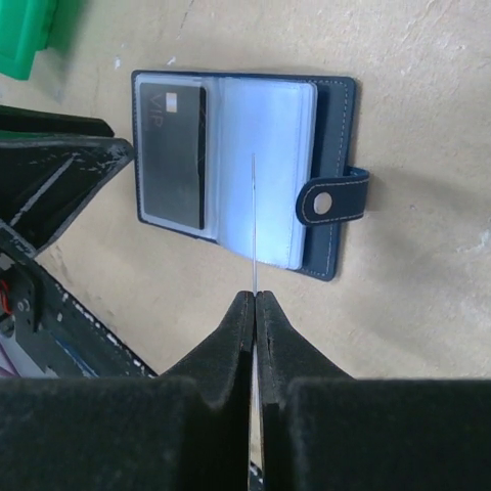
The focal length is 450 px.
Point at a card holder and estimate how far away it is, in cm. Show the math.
Pixel: (277, 118)
Opposite edges: (246, 255), (251, 73)
Size in the image = sqrt((251 - 246)**2 + (255 - 73)**2) = 182 px
Actual size ~ 9.9 cm
Depth = focal length * actual size / size in the image = 450 * 9.9 / 182 = 24.5 cm
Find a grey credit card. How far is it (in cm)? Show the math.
Pixel: (171, 148)
Opposite edges: (172, 85), (172, 221)
Size in the image = 221 - 85 = 136 px
Actual size ~ 8.4 cm
Depth = focal length * actual size / size in the image = 450 * 8.4 / 136 = 27.8 cm
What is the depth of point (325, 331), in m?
0.26
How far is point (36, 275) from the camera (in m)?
0.46
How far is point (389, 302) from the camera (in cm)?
22.6
